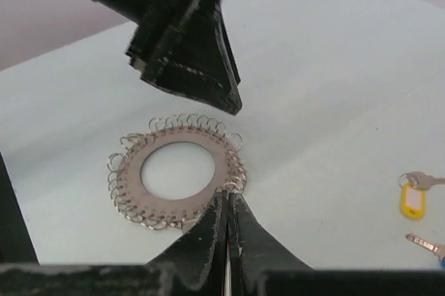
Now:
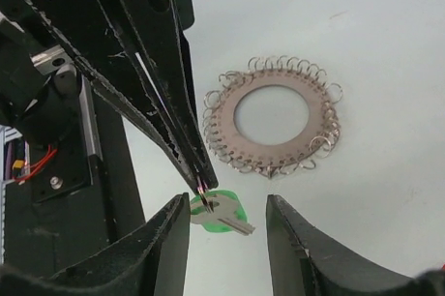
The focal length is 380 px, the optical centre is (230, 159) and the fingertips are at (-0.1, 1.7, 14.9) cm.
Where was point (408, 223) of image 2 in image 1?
[323, 249]
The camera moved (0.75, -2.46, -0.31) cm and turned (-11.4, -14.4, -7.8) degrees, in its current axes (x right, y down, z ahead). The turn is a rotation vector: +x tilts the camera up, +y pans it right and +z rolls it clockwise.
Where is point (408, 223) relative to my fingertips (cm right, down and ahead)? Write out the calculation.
In image 1: (323, 249)
Lens distortion: small
Corrected for the turn = (323, 249) rotated by (11.4, 14.4, 7.8) degrees = (419, 196)
Shift in y = 196 - 223 = -27 px
Pixels from centre = 196 - 159 = 37 px
Depth = (focal length * move down - pixels from centre * move ahead) / shift = (380 * (-2.46) - 37 * (-0.31)) / (-27) = (-934.8 - (-11.47)) / (-27) = -923.33 / (-27) = 34.2 cm
Right of the camera ~ 16.2 cm
Down from the camera ~ 5.9 cm
From the fingertips = (right, down, depth) - fingertips = (16.2, 5.9, 34.2) - (-0.1, 1.7, 14.9) = (16.3, 4.2, 19.3) cm
Between the fingers? no
